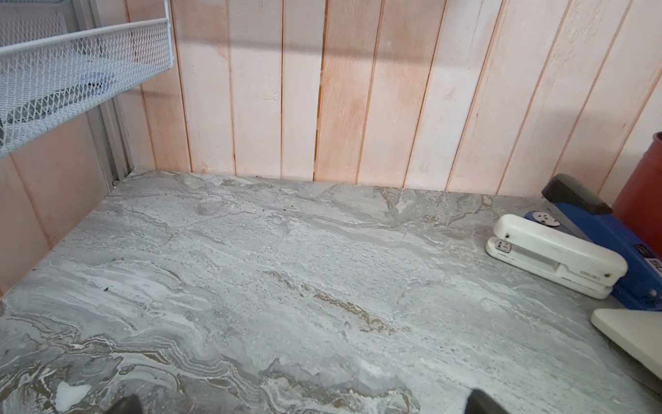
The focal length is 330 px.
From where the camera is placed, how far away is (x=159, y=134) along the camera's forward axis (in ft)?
1.393

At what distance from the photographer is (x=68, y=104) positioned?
8.76 inches

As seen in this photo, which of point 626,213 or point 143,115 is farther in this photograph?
point 143,115

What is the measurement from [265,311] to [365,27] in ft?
1.054

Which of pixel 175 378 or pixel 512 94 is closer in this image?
pixel 175 378

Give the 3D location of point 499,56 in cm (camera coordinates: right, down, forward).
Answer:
(20.3, -17.0, 42.7)

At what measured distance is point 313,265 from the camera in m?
0.316

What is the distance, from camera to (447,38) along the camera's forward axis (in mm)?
412

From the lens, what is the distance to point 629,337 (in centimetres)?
27.0

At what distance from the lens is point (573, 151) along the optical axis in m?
0.492

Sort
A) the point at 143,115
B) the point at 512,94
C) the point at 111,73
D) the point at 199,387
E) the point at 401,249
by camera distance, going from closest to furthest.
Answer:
the point at 199,387 < the point at 111,73 < the point at 401,249 < the point at 143,115 < the point at 512,94

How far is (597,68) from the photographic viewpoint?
1.454 ft

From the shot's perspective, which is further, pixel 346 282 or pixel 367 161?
pixel 367 161

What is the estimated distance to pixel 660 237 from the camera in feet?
1.099

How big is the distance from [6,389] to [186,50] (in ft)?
1.143

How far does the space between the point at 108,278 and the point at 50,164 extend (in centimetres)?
18.6

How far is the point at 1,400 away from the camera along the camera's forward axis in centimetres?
18.2

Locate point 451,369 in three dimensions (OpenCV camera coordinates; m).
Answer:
(0.086, 0.111, 0.242)

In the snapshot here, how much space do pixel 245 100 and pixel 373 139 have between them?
6.96 inches

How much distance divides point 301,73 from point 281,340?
30.1 cm

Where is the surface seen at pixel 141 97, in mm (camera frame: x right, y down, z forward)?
(-243, -130, 403)

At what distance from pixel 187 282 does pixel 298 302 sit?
0.100 m

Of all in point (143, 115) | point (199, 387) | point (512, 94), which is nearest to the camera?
point (199, 387)
